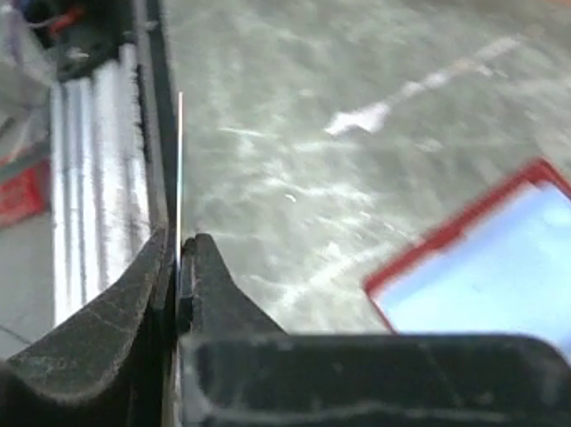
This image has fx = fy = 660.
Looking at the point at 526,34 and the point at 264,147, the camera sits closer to the point at 526,34.
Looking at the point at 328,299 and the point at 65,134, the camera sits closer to the point at 328,299.
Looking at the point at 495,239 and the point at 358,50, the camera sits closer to the point at 495,239.
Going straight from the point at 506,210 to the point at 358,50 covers 138 millimeters.
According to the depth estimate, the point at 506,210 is 309 millimeters from the camera.
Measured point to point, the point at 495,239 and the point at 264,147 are 154 millimeters apart.
